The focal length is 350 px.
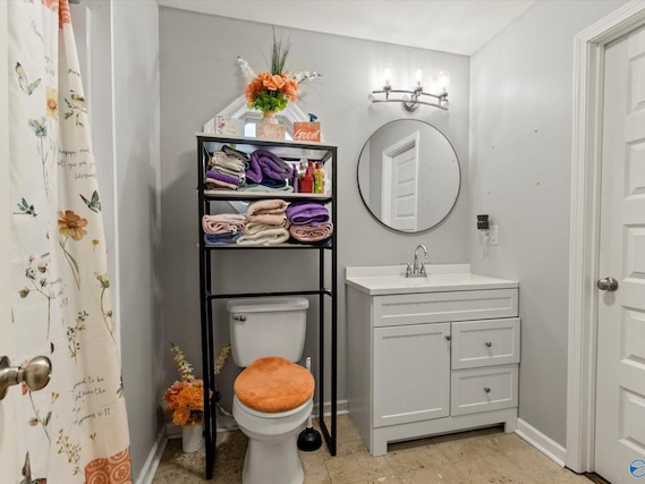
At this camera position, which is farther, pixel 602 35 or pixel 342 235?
pixel 342 235

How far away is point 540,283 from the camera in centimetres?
182

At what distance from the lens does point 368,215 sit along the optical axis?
2290mm

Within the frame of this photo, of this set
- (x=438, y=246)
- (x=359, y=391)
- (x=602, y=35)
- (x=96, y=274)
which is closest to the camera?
(x=96, y=274)

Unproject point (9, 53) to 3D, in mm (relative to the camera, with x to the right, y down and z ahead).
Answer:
(-636, -383, 729)

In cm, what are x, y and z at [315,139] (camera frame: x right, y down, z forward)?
(-3, -53, 179)

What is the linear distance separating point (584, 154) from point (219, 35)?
2.06 m

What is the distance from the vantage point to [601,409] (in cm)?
156

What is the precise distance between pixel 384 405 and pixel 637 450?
1078 mm

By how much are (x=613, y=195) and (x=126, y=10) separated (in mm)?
2247

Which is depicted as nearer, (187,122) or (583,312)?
(583,312)

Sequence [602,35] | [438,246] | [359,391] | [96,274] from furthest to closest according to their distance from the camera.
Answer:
1. [438,246]
2. [359,391]
3. [602,35]
4. [96,274]

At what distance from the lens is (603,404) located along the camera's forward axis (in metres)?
1.55

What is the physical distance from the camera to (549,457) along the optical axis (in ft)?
5.66

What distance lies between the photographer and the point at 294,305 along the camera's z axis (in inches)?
75.8

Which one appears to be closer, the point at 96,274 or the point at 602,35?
the point at 96,274

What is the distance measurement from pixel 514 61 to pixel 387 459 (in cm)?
235

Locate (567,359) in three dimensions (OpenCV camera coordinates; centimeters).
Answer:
(121, 58, 166)

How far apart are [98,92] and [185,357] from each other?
1442 millimetres

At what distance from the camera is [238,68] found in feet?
6.87

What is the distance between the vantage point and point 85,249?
106cm

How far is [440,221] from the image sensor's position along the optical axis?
94.4 inches

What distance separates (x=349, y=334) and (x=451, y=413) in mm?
715
